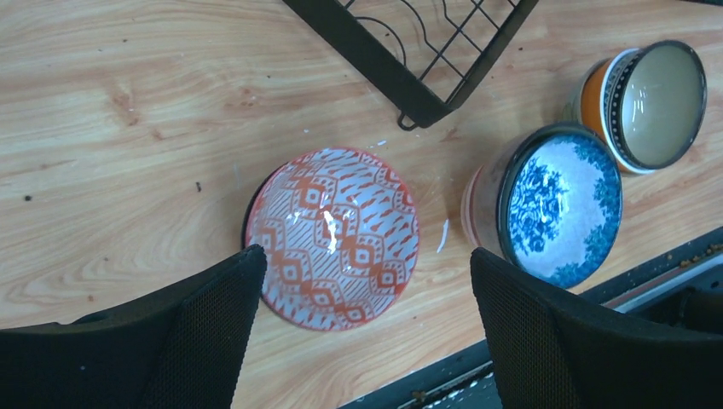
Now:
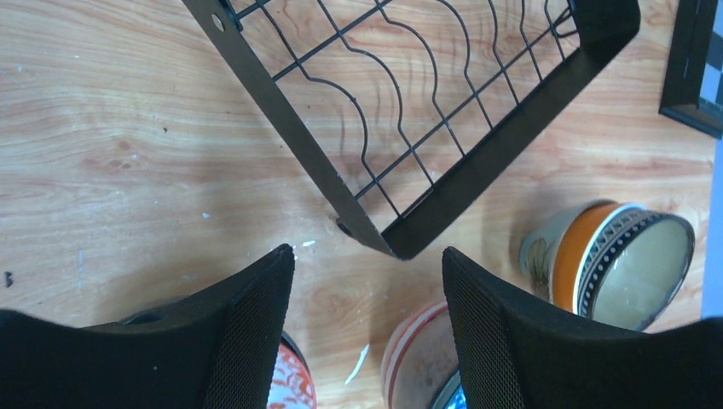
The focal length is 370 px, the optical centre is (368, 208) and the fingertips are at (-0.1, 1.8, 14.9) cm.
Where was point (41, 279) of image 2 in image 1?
[216, 185]
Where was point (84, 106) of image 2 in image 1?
[219, 70]
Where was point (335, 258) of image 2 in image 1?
[404, 152]
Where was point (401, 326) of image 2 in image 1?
[465, 189]
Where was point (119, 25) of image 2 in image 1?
[229, 17]
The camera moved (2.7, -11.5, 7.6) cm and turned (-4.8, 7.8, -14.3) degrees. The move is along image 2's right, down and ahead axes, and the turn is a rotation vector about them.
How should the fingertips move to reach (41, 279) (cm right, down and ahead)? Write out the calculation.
Match in image 1: (216, 185)
Lens distortion: small
With the camera's turn undone = (216, 185) rotated by (4.8, -7.8, 14.3) degrees = (167, 105)
Disparity in y = 105 - 279 = -174 px
Pixels from centre = 105 - 208 = -103 px
Depth = (focal length × move down - pixels from centre × move ahead) / disparity = (370 × (-11.5) - (-103) × 7.6) / (-174) = (-4255 - (-782.8)) / (-174) = -3472.2 / (-174) = 20.0 cm
Right of the camera ≈ -18.0 cm
Down from the camera ≈ 3.9 cm
Offset = (right, down, depth) - fingertips = (-18.0, 3.9, 20.0) - (-0.1, 1.8, 14.9) = (-17.9, 2.1, 5.1) cm
Would the fingertips close on that exact spot? no
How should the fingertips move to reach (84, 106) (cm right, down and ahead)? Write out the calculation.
Match in image 1: (219, 70)
Lens distortion: small
With the camera's turn undone = (219, 70) rotated by (4.8, -7.8, 14.3) degrees = (198, -20)
Disparity in y = -20 - 106 = -126 px
Pixels from centre = -20 - 208 = -228 px
Depth = (focal length × move down - pixels from centre × move ahead) / disparity = (370 × (-11.5) - (-228) × 7.6) / (-126) = (-4255 - (-1732.8)) / (-126) = -2522.2 / (-126) = 20.0 cm
Right of the camera ≈ -15.6 cm
Down from the camera ≈ -5.6 cm
Offset = (right, down, depth) - fingertips = (-15.6, -5.6, 20.0) - (-0.1, 1.8, 14.9) = (-15.5, -7.4, 5.1) cm
Would the fingertips close on that exact spot? no
